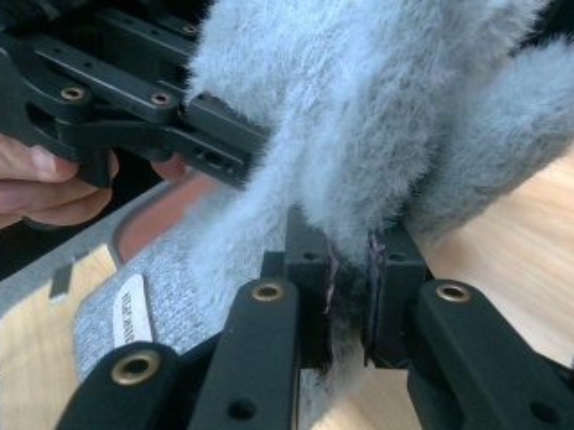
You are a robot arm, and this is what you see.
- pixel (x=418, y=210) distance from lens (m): 0.091
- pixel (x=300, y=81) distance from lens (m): 0.109
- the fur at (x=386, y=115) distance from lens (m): 0.093
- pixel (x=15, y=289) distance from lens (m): 1.510
